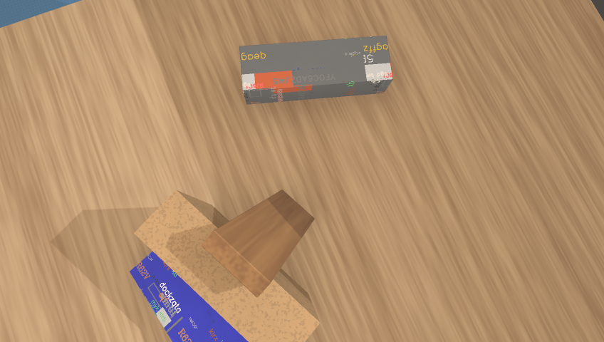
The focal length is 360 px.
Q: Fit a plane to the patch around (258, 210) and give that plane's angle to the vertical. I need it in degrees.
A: 21
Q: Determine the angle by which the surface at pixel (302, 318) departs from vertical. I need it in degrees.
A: 90
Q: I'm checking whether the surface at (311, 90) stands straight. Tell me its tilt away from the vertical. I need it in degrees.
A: 0
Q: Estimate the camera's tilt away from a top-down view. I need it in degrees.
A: 10
